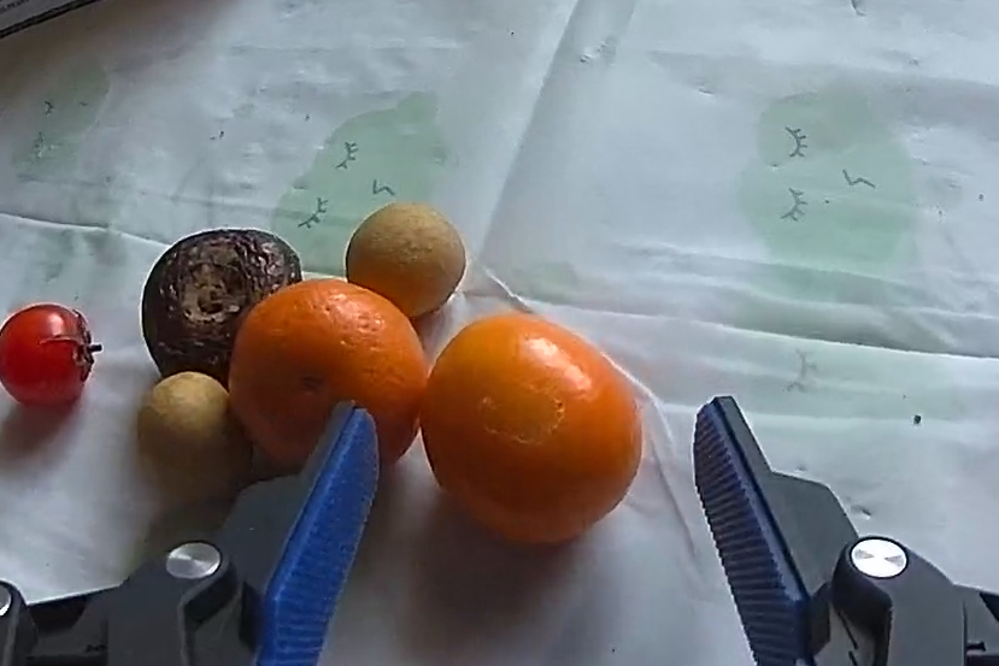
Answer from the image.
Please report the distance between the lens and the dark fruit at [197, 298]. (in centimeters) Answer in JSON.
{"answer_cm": 15}
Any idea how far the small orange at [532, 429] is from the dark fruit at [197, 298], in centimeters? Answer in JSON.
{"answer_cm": 9}
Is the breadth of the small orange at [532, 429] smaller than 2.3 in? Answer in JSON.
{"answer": true}
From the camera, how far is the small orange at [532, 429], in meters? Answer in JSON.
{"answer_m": 0.12}
